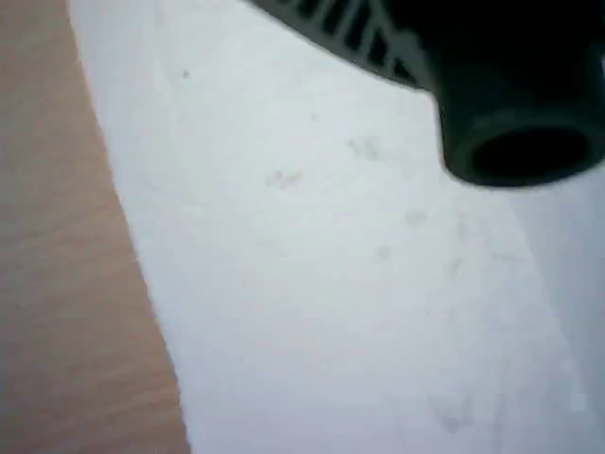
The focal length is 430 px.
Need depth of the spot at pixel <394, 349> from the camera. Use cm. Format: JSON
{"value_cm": 25.4}
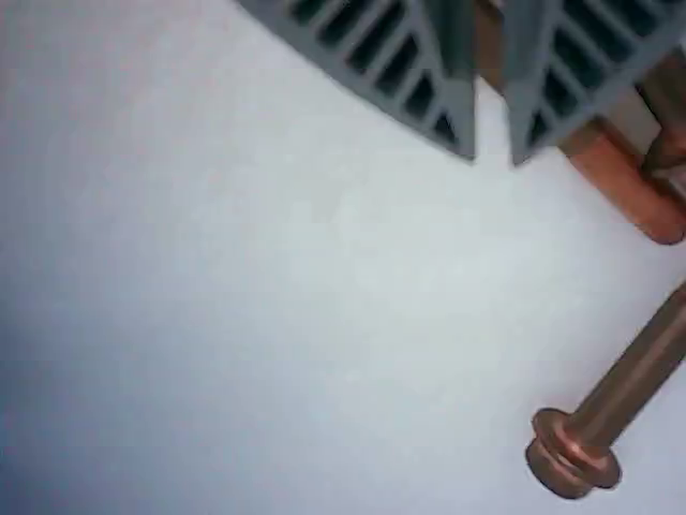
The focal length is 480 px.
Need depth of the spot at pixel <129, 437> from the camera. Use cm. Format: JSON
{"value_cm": 16.4}
